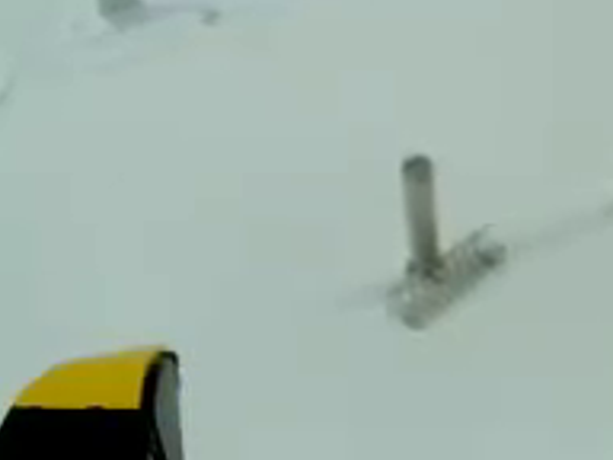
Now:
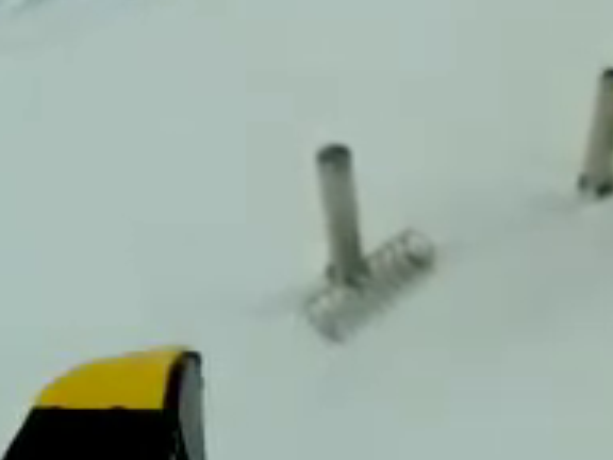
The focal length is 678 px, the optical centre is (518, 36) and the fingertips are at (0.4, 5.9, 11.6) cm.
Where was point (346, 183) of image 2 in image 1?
[428, 190]
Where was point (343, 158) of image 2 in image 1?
[425, 167]
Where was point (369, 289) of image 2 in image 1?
[446, 285]
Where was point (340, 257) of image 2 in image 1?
[421, 255]
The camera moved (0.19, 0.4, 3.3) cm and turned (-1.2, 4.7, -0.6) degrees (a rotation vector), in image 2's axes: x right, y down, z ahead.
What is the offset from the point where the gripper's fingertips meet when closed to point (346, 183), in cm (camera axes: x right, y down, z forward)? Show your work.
In image 1: (428, 190)
Lens distortion: too large to triangulate
Depth ≈ 21.0 cm
Right of the camera ≈ -5.5 cm
Down from the camera ≈ 4.7 cm
Offset = (right, down, depth) − fingertips = (-5.5, 4.7, 21.0) − (0.4, 5.9, 11.6) = (-5.9, -1.2, 9.4) cm
Between the fingers? no
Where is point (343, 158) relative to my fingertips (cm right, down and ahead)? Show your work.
In image 1: (425, 167)
Lens distortion: too large to triangulate
Depth ≈ 20.9 cm
Right of the camera ≈ -5.6 cm
Down from the camera ≈ 3.9 cm
Offset = (right, down, depth) − fingertips = (-5.6, 3.9, 20.9) − (0.4, 5.9, 11.6) = (-6.0, -2.0, 9.3) cm
Between the fingers? no
